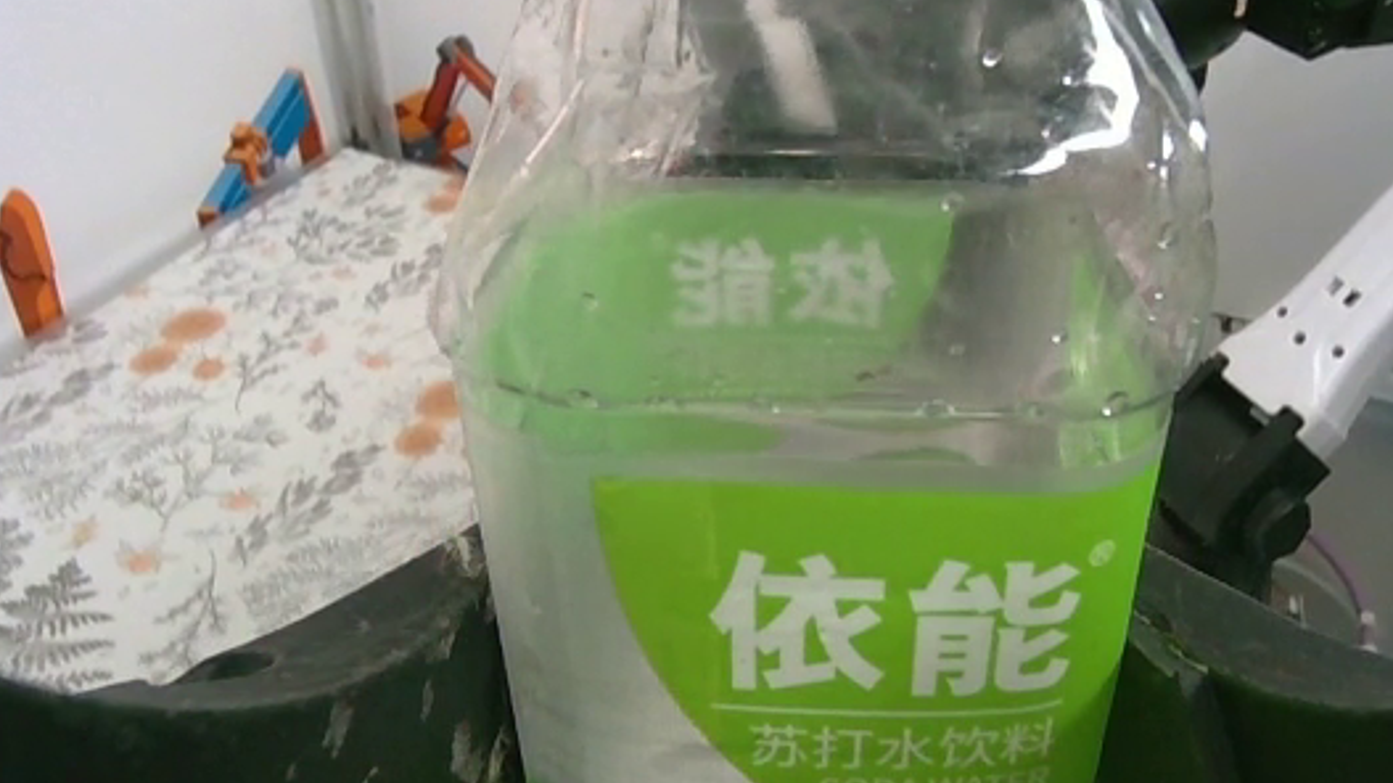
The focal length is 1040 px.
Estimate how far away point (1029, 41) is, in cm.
7.2
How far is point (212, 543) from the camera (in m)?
0.57
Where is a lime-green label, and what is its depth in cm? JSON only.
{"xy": [897, 657], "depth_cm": 7.6}
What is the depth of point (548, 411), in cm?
7.0
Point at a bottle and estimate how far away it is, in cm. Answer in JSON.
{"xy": [826, 292], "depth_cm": 6.8}
